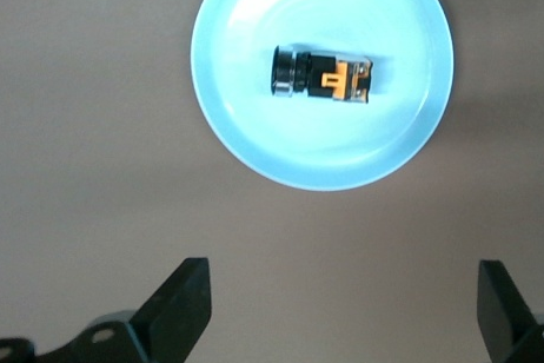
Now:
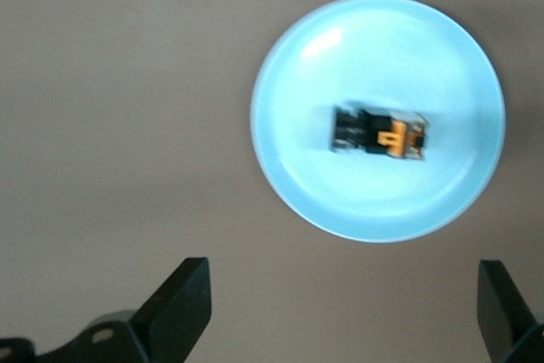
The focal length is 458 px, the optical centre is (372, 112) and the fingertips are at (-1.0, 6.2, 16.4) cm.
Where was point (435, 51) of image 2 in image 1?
out of view
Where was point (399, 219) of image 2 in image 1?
[348, 165]
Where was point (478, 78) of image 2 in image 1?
[428, 18]
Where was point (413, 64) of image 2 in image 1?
[360, 3]
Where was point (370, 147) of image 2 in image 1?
[313, 90]
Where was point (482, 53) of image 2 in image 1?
out of view
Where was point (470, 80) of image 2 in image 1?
[420, 21]
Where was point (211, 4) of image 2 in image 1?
out of view
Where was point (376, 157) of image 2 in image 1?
[320, 100]
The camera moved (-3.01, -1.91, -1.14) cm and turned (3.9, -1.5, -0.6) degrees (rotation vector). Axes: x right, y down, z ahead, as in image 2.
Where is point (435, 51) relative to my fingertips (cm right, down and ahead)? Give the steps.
Same point in image 1: out of view, so can't triangulate
Estimated depth ~ 33.8 cm
Right of the camera = (x - centre x) * depth / focal length = (435 - 372) * 33.8 / 458 = 4.6 cm
Down from the camera = (y - centre y) * depth / focal length = (51 - 112) * 33.8 / 458 = -4.5 cm
From the fingertips = (right, down, depth) - fingertips = (4.6, -4.5, 33.8) - (-1.0, 6.2, 16.4) = (5.6, -10.7, 17.4) cm
Between the fingers? no
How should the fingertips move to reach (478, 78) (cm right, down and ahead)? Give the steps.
Same point in image 1: (428, 18)
Lens distortion: small
With the camera's turn undone = (428, 18) rotated by (-3.9, 1.5, 0.6) degrees = (440, 50)
Shift in x = 440 - 478 = -38 px
Pixels from centre = 440 - 372 = 68 px
Depth = (focal length * move right - pixels from centre * move ahead) / shift = (458 * (-3.01) - 68 * (-1.14)) / (-38) = (-1378.58 - (-77.52)) / (-38) = -1301.06 / (-38) = 34.2 cm
Right of the camera = (x - centre x) * depth / focal length = (478 - 372) * 34.2 / 458 = 7.9 cm
Down from the camera = (y - centre y) * depth / focal length = (78 - 112) * 34.2 / 458 = -2.5 cm
From the fingertips = (right, down, depth) - fingertips = (7.9, -2.5, 34.2) - (-1.0, 6.2, 16.4) = (8.9, -8.7, 17.8) cm
Between the fingers? no
